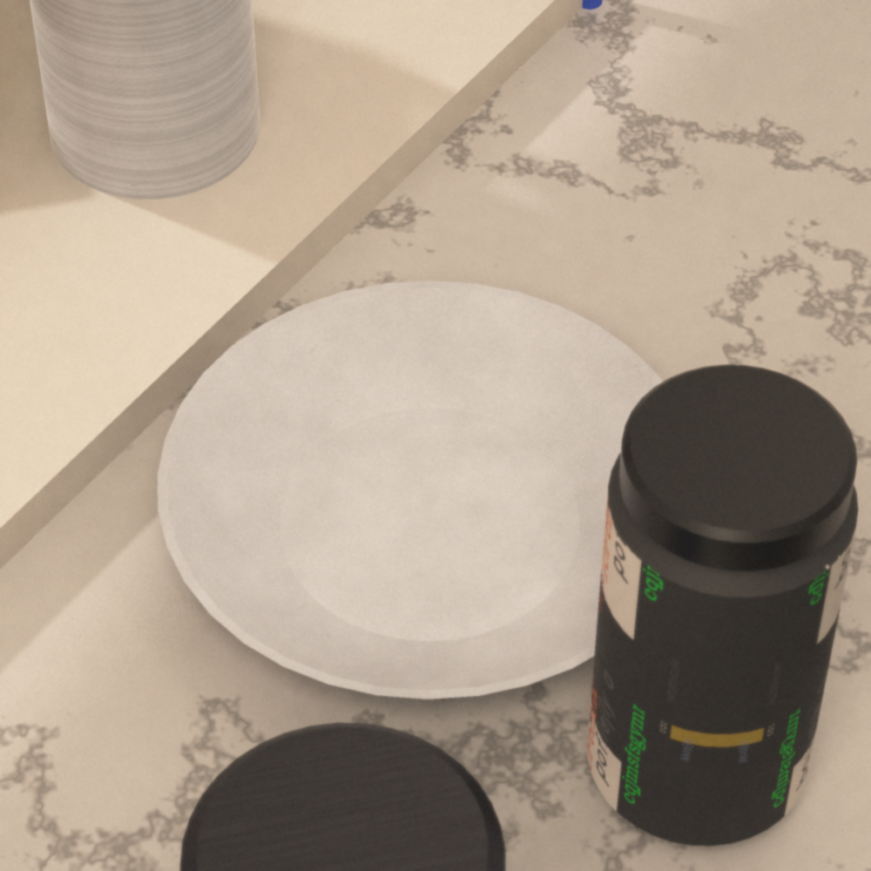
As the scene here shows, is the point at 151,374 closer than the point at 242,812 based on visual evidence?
No

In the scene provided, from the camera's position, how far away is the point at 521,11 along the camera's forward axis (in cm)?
92.4

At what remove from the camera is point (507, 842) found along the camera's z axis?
0.72 metres

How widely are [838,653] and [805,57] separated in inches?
10.42

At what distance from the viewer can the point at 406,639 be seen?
75.8cm

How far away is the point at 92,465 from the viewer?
2.621 ft

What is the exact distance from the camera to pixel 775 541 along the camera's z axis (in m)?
0.61

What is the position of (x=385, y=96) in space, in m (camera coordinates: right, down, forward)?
(-0.017, -0.117, 0.895)

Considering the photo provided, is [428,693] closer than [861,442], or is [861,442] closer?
[428,693]

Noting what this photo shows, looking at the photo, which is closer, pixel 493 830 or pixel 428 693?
pixel 493 830

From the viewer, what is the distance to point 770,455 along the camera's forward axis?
62.9 cm

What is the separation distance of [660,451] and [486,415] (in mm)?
189

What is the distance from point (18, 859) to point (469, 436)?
19.5 centimetres

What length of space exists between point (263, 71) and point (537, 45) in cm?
10.2

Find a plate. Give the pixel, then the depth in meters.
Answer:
[404, 487], 0.796 meters

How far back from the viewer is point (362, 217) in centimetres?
87.8

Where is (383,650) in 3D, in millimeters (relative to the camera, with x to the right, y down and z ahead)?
(-15, 62, 751)

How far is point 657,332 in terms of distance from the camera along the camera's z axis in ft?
2.77
